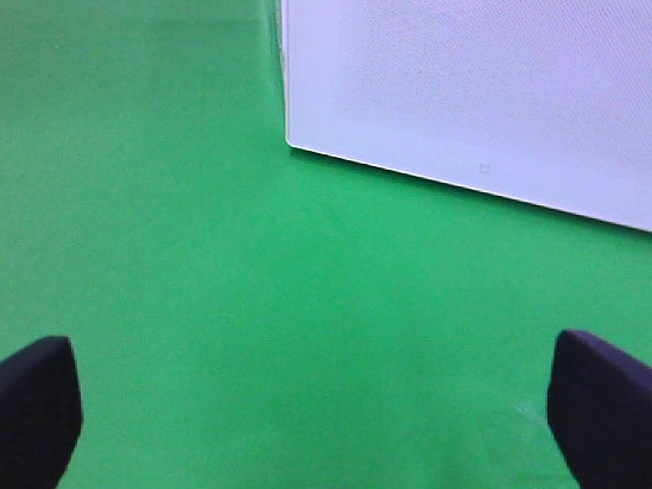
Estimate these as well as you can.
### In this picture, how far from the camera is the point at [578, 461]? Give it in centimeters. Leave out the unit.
11.4

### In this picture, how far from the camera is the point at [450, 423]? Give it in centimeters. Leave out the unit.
38.1

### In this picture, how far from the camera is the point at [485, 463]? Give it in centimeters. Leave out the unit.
36.5

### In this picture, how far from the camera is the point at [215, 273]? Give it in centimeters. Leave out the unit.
45.5

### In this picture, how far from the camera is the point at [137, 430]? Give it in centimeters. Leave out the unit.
37.2

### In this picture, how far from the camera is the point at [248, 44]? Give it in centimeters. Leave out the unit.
67.8

